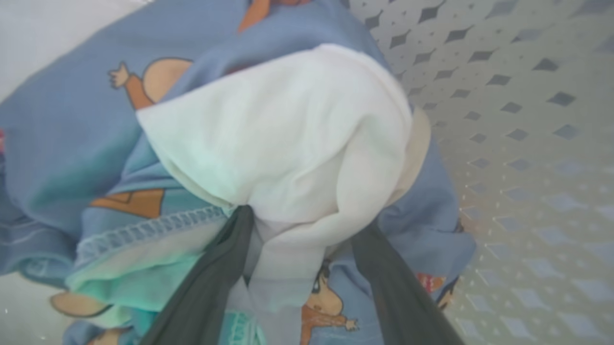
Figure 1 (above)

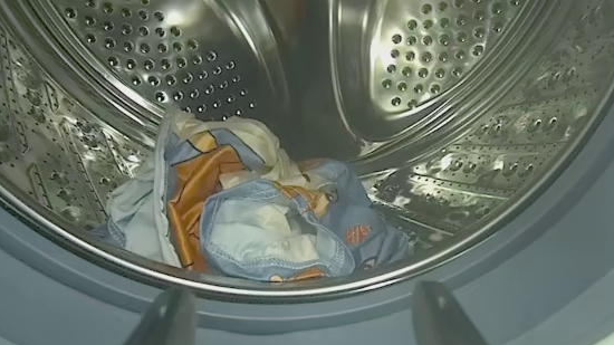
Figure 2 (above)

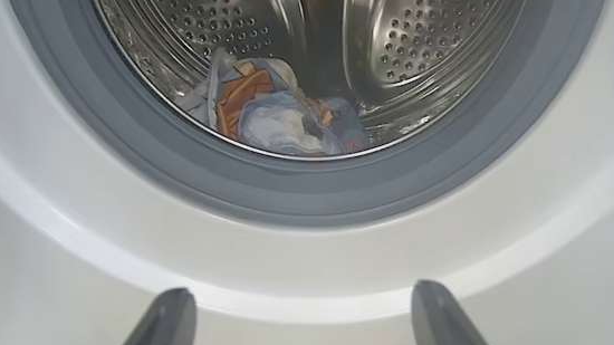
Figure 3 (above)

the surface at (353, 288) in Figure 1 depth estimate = 102 mm
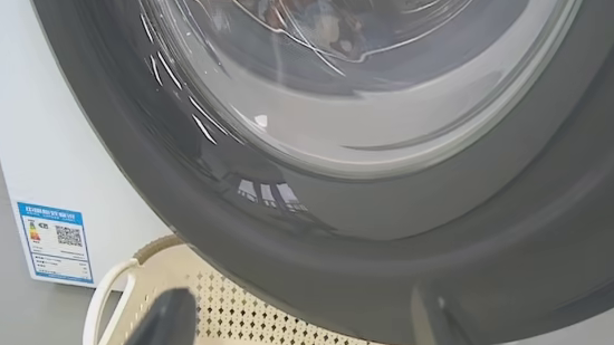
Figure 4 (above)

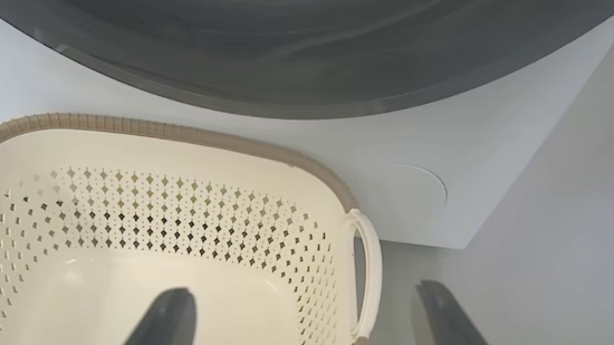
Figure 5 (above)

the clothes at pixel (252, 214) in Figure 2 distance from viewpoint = 339 mm
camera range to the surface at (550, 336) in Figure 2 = 187 mm
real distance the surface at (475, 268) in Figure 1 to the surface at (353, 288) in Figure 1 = 50 mm
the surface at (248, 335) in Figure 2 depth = 255 mm
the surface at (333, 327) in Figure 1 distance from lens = 105 mm
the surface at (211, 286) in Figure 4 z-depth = 558 mm
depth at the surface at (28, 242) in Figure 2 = 244 mm
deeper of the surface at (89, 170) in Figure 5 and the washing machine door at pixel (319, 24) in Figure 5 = the surface at (89, 170) in Figure 5
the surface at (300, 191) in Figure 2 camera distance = 356 mm
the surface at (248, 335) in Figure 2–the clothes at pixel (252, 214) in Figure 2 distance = 98 mm
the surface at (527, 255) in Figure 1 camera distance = 75 mm
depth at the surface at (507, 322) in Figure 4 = 263 mm
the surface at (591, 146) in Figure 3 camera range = 331 mm
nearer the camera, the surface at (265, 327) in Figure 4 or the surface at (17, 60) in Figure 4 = the surface at (17, 60) in Figure 4
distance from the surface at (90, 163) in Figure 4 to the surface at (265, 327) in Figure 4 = 247 mm
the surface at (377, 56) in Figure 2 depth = 462 mm
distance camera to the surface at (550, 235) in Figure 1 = 70 mm
